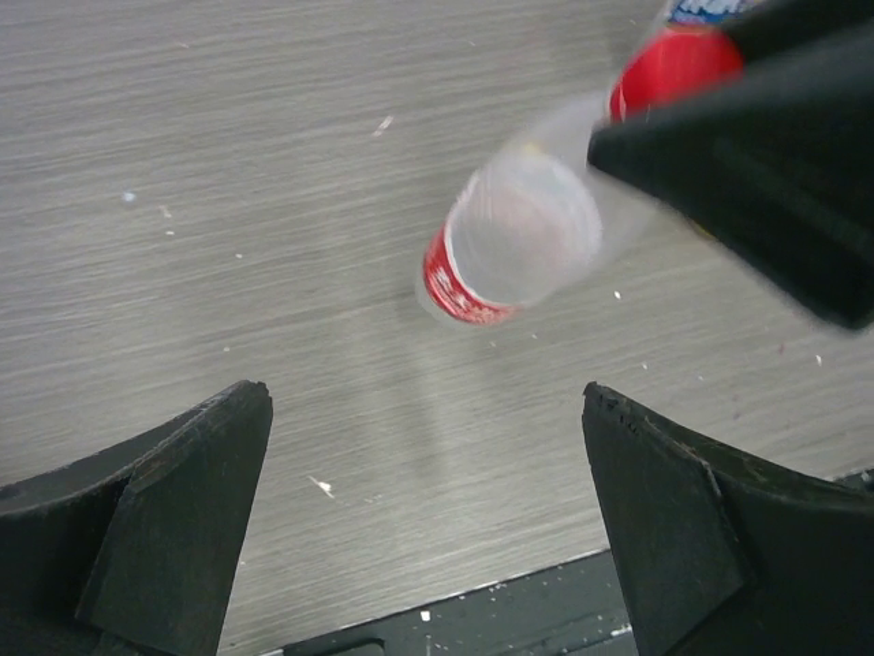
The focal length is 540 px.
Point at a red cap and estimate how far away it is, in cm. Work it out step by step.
Position in the image: (678, 64)
Endpoints: (616, 85), (732, 42)
Span in the image = sqrt((732 - 616)^2 + (85 - 42)^2) = 124 px
True span: about 3.1 cm
Depth = focal length * true span / span in the image = 540 * 3.1 / 124 = 13.5 cm
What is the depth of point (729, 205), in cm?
13.2
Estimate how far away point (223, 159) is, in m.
0.43
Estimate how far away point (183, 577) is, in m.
0.10
